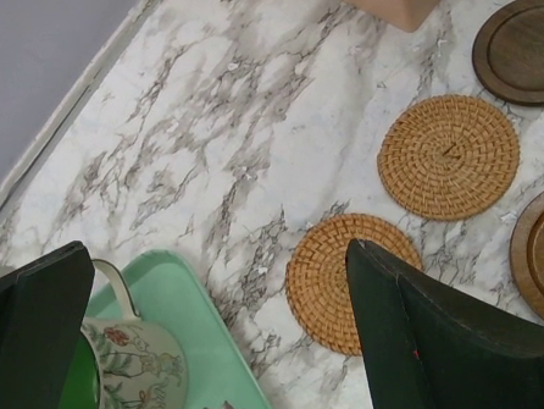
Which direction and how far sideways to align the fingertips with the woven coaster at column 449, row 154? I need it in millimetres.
165 right
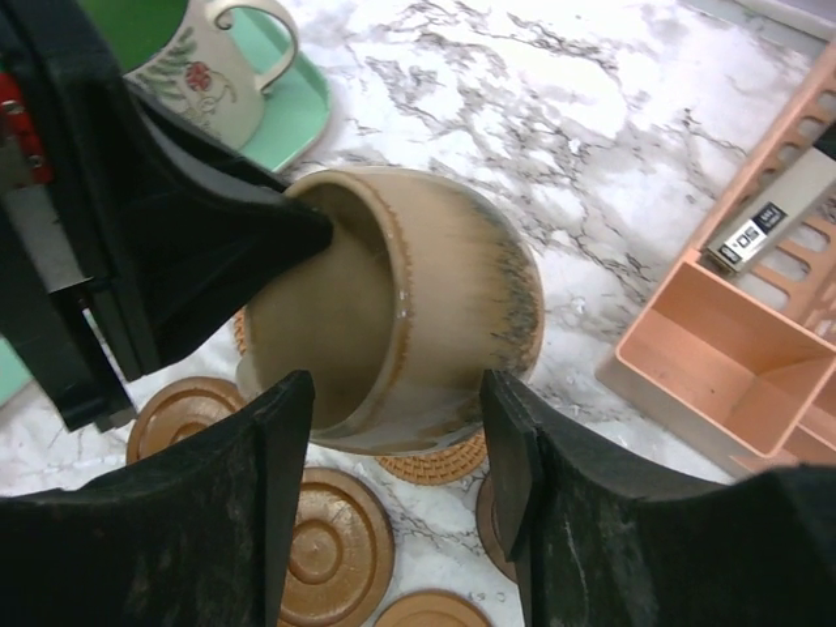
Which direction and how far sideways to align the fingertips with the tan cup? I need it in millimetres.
8 right
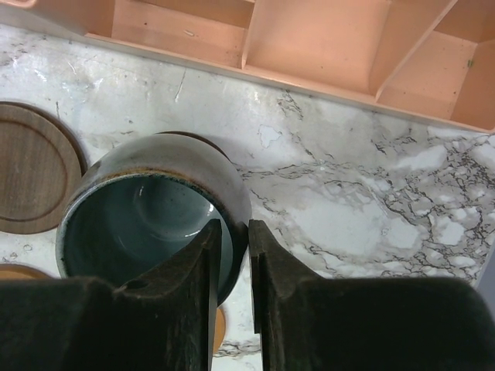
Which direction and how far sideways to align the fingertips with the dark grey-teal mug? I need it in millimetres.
62 left
